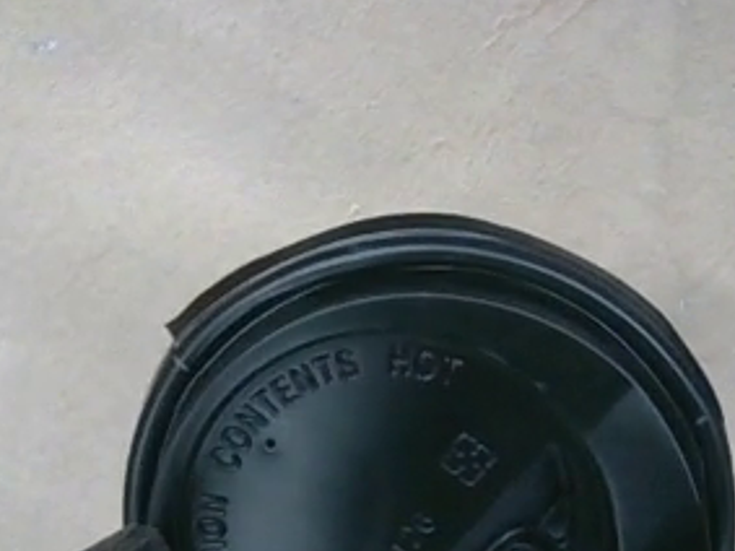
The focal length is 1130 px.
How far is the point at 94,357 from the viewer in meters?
0.277

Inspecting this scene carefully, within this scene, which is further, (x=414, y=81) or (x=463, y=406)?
(x=414, y=81)

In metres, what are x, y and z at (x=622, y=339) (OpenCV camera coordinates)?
(0.033, 0.008, 0.144)

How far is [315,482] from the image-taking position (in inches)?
5.83

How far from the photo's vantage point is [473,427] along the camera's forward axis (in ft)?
0.474

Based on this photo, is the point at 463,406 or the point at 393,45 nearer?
the point at 463,406

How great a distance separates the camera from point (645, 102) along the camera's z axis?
0.253m

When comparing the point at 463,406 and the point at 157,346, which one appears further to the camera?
the point at 157,346

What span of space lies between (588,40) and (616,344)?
126 millimetres

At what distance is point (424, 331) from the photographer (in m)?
0.144

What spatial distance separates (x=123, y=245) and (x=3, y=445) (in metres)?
0.059

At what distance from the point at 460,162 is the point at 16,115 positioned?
0.326 ft

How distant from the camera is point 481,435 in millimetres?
144

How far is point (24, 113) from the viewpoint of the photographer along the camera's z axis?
0.882ft

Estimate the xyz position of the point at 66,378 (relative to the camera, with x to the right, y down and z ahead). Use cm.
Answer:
(-7.1, 2.5, 27.9)

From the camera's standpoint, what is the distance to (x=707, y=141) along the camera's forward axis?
253mm

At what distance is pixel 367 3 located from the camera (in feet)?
0.842

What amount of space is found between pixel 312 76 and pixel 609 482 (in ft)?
0.469

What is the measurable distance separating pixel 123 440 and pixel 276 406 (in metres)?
0.142

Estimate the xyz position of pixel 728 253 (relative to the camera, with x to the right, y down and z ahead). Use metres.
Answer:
(0.084, -0.005, 0.256)

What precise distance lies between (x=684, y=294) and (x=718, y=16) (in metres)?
0.062
